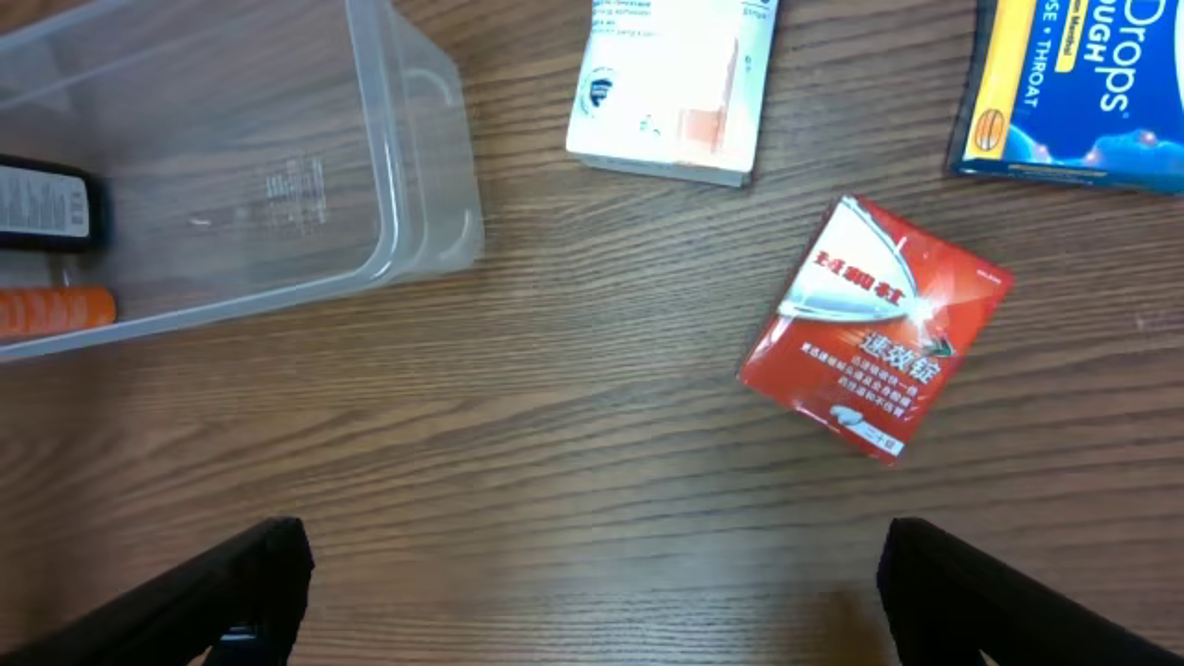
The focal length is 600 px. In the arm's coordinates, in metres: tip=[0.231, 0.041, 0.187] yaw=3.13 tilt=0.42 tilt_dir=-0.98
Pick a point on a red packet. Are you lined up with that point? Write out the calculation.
Red packet: at (894, 296)
Spot straight below the gripper: (690, 370)
Gap right in the image ~ 0.082 m
Gap up in the image ~ 0.037 m
Image right, in the arm's axes = (cos(yaw), sin(yaw)) = (cos(3.13), sin(3.13)) = (-1.000, 0.012)
Image up, in the arm's axes = (-sin(yaw), cos(yaw)) = (-0.012, -1.000)
Move = gap right * image right + gap up * image up = 0.082 * (-1.000, 0.012) + 0.037 * (-0.012, -1.000) = (-0.082, -0.036) m
Target = tip + move = (0.231, 0.041) + (-0.082, -0.036) = (0.149, 0.005) m
Distance to move = sqrt((-0.082)**2 + (-0.036)**2) = 0.090 m
Lined up (within 0.02 m)? 0.090 >= 0.02, so no
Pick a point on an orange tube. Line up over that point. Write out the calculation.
Orange tube: at (71, 308)
Spot straight below the gripper: (690, 370)
Gap right in the image ~ -0.357 m
Gap up in the image ~ 0.024 m
Image right, in the arm's axes = (cos(yaw), sin(yaw)) = (cos(3.13), sin(3.13)) = (-1.000, 0.012)
Image up, in the arm's axes = (-sin(yaw), cos(yaw)) = (-0.012, -1.000)
Move = gap right * image right + gap up * image up = -0.357 * (-1.000, 0.012) + 0.024 * (-0.012, -1.000) = (0.357, -0.028) m
Target = tip + move = (0.231, 0.041) + (0.357, -0.028) = (0.588, 0.013) m
Distance to move = sqrt(0.357**2 + (-0.028)**2) = 0.358 m
Lined up to begin with (within 0.02 m)? 0.358 >= 0.02, so no
